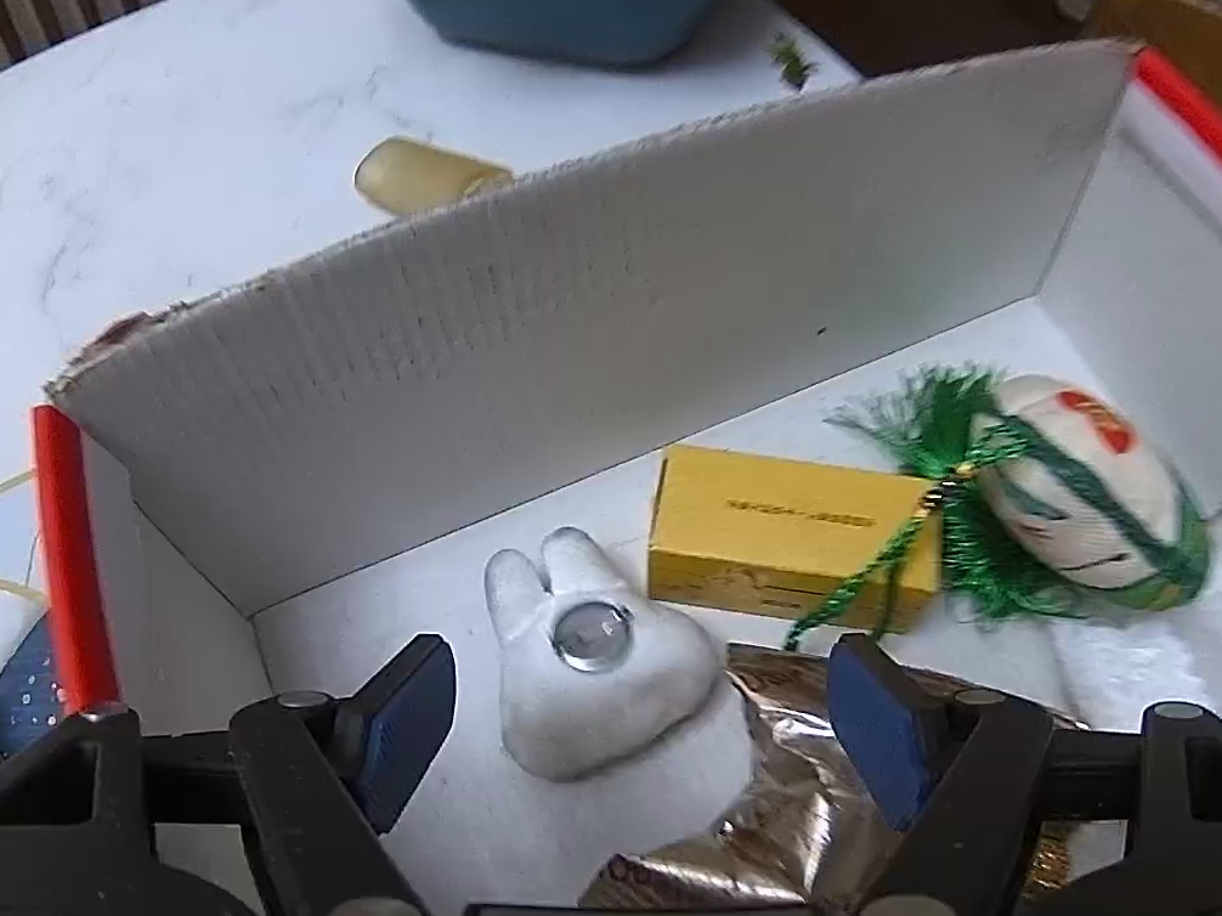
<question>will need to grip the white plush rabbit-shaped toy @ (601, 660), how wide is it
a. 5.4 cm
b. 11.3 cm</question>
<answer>a</answer>
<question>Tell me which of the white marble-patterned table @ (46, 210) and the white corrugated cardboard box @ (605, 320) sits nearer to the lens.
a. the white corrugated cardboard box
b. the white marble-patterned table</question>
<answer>a</answer>
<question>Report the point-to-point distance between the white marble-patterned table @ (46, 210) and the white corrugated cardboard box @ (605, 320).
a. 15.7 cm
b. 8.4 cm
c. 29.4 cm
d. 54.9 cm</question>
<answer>c</answer>
